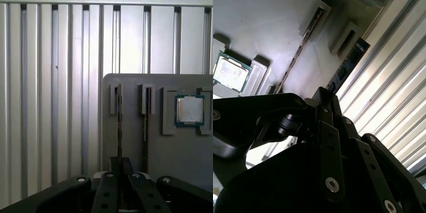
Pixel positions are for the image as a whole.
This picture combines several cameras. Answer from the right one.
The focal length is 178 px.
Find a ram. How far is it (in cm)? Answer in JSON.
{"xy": [348, 61], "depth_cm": 13.8}
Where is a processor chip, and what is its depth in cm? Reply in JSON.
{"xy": [230, 72], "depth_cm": 19.7}
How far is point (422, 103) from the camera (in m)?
0.23
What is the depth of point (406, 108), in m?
0.24
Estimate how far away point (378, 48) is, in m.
0.20
